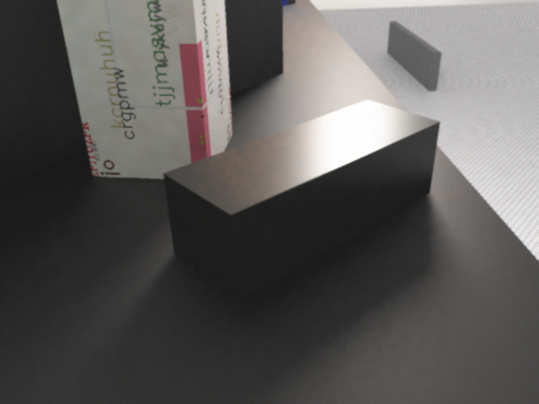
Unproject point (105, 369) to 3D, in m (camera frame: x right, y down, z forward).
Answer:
(-0.060, 0.061, 0.195)

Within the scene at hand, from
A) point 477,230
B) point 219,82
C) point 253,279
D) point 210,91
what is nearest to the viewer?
point 253,279

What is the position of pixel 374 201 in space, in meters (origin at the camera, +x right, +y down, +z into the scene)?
(0.053, 0.000, 0.269)

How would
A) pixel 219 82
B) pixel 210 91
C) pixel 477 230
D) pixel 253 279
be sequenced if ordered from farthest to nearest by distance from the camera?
pixel 219 82 > pixel 210 91 > pixel 477 230 > pixel 253 279

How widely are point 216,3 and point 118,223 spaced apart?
144mm

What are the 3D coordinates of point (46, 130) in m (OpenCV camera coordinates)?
(-0.142, -0.045, 0.341)

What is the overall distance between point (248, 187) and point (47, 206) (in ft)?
0.458

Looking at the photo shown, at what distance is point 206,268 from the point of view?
0.237 m

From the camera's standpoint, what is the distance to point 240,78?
0.472 m

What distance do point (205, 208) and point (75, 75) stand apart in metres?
0.138

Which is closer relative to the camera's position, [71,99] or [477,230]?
[477,230]

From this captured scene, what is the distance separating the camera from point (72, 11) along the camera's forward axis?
0.283 metres

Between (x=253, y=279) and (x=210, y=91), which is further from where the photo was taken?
(x=210, y=91)

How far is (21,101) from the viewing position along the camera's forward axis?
0.322 metres

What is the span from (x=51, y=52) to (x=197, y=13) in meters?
0.107

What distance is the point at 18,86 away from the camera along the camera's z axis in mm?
317

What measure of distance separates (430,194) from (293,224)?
0.108 m

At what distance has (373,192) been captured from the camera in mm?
266

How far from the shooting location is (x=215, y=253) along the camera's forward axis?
22.6 cm

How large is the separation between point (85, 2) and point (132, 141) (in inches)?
3.14

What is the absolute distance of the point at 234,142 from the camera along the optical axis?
1.229 feet

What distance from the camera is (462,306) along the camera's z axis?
0.221 meters

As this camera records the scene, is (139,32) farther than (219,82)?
No
